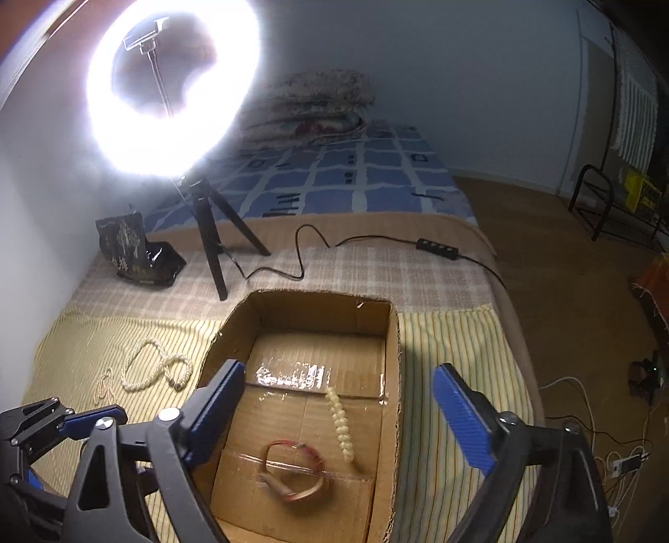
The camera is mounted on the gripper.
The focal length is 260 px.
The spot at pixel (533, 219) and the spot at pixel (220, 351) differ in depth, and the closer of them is the spot at pixel (220, 351).
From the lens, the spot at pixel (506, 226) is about 102.4 centimeters away.
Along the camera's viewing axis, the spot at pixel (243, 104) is 78.7 centimeters out.
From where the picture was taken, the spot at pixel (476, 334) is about 27.5 centimeters away.
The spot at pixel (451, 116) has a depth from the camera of 112.9 centimeters.
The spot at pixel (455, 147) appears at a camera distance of 127.3 centimeters.
